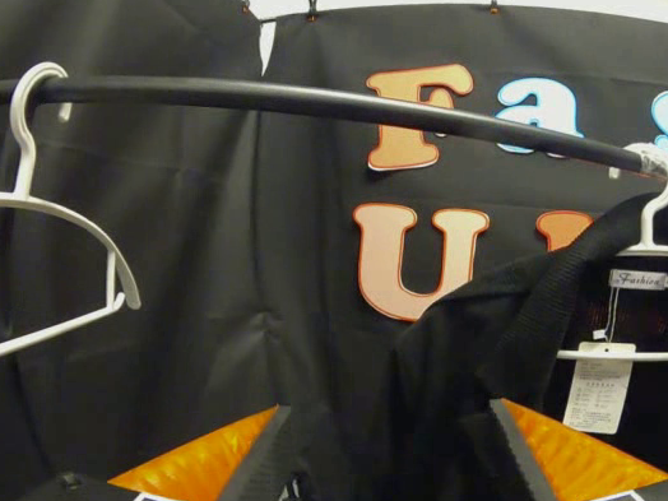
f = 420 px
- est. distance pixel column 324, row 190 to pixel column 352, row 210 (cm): 11.6
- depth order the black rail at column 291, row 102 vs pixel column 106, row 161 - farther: pixel column 106, row 161
